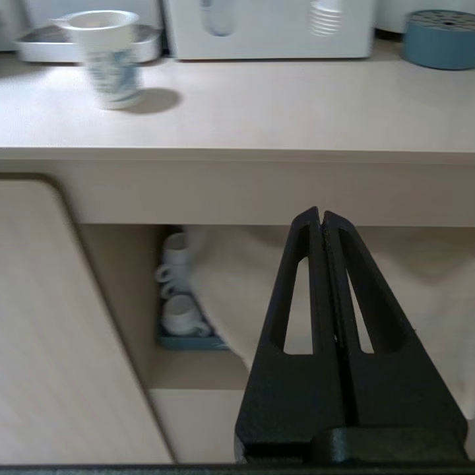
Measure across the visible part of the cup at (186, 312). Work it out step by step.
Physical span ~ 7.6 cm
Endpoints: (186, 336), (187, 295)
Apparent span = sqrt((187 - 186)**2 + (336 - 295)**2) = 41 px
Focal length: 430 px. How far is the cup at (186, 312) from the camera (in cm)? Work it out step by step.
Depth = focal length * physical span / apparent span = 430 * 7.6 / 41 = 79.7 cm
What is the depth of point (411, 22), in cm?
59.5
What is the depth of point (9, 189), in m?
0.449
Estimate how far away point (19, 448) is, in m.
0.898
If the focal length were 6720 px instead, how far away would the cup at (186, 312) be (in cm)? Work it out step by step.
Depth = focal length * physical span / apparent span = 6720 * 7.6 / 41 = 1245.7 cm
